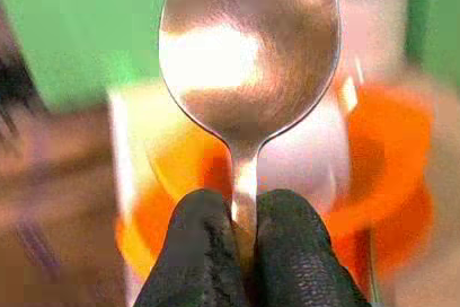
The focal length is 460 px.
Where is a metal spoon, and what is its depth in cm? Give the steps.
Pixel: (249, 28)
Opposite edges: (159, 46), (309, 109)
Apparent span = sqrt((309 - 159)^2 + (109 - 46)^2) = 163 px
Physical span: about 4.0 cm
Distance = focal length * physical span / apparent span = 460 * 4.0 / 163 = 11.3 cm
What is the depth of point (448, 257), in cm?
26.4
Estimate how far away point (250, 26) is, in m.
0.11
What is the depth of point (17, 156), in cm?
84.5
